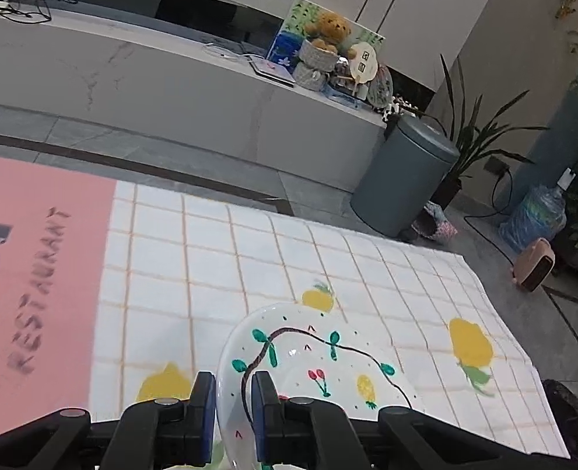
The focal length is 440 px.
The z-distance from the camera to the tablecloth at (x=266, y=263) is 40.7 centimeters.
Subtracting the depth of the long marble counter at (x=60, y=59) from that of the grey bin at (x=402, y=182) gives 33.0 centimeters.
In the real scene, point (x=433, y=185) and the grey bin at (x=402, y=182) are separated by 11.5 centimeters, point to point.
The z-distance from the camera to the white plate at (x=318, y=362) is 18.9 centimeters.
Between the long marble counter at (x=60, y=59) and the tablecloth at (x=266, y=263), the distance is 112.2 centimeters.
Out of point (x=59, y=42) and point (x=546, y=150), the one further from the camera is point (x=546, y=150).
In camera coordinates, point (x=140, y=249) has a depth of 34.5 centimeters.
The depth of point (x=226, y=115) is 138.1 centimeters.
